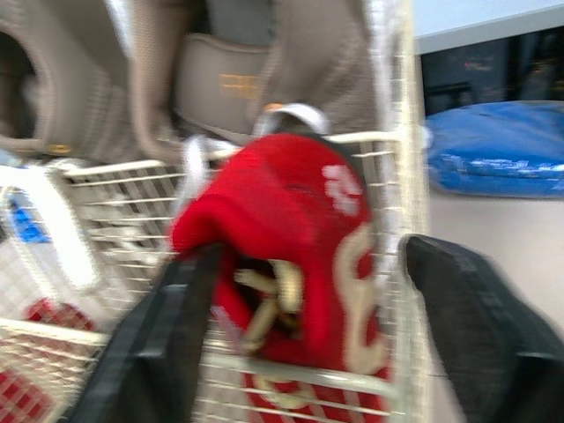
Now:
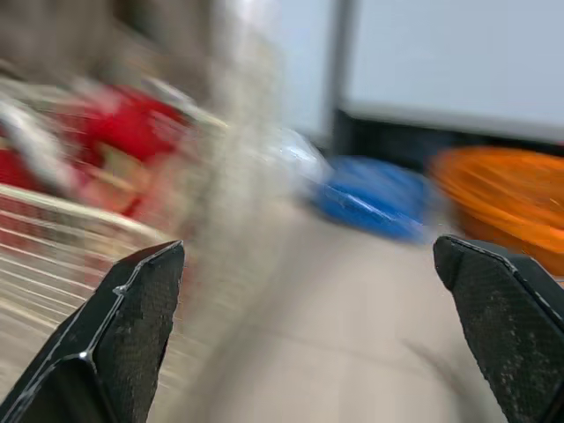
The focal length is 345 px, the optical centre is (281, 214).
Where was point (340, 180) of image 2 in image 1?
[450, 141]
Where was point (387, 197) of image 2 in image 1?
[526, 146]
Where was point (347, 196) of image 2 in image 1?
[472, 159]
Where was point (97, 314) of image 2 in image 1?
on the gripper
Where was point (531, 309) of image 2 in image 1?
on the gripper
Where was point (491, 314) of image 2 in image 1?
on the gripper
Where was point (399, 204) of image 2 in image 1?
[546, 149]
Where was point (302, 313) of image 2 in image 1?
hidden
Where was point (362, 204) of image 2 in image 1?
[498, 164]
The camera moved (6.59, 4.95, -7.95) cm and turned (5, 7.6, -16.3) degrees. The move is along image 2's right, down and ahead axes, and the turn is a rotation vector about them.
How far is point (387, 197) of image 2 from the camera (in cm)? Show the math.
Same point in image 1: (526, 146)
Lens distortion: too large to triangulate
Estimated depth ≈ 45.2 cm
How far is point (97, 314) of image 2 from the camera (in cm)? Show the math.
Same point in image 1: it moves with the camera, so can't triangulate
Estimated depth ≈ 6.2 cm
